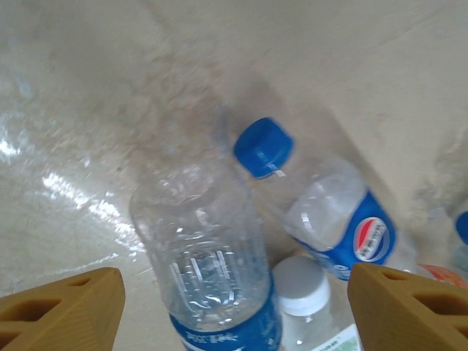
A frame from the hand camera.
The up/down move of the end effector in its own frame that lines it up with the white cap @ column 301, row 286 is 81 millimeters down.
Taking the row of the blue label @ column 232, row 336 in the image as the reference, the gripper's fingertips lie above it.
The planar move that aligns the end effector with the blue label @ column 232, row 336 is 0 millimeters left and 69 millimeters down.
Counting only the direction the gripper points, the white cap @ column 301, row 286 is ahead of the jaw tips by 71 millimeters.
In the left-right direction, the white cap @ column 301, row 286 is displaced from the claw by 47 millimeters right.
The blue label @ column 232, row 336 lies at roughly 147 millimeters from the camera.
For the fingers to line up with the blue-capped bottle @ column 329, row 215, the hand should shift 54 millimeters right.
